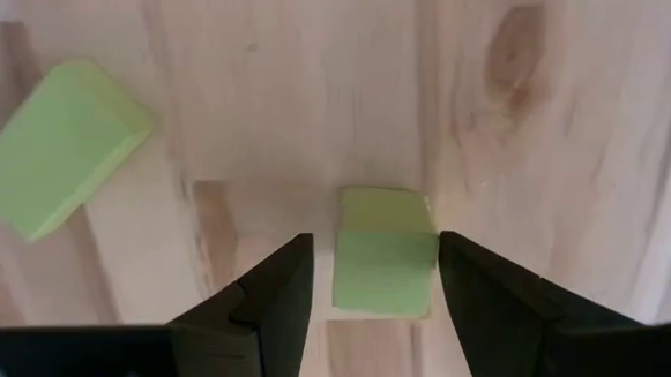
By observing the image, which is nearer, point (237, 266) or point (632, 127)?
point (632, 127)

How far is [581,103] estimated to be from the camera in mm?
119

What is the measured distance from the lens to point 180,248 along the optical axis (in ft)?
0.490

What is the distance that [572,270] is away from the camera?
142 millimetres

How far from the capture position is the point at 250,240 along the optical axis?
0.146 metres

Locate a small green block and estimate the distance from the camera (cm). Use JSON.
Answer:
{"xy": [381, 253], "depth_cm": 10.6}

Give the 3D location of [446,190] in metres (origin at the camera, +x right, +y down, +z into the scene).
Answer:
(0.040, 0.001, 0.133)

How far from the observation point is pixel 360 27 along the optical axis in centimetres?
11.5

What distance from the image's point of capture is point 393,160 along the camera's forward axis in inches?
5.13

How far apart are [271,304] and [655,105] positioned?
0.135 m

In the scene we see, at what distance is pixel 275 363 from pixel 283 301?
0.035 ft

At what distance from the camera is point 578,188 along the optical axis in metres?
0.129

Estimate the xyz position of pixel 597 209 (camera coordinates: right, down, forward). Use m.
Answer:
(0.095, 0.007, 0.132)

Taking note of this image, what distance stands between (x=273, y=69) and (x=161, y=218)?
0.072 metres

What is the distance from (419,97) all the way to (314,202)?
0.171 feet

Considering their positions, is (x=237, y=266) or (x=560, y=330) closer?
(x=560, y=330)

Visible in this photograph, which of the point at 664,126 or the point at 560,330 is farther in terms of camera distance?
the point at 664,126

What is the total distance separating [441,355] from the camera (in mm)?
161
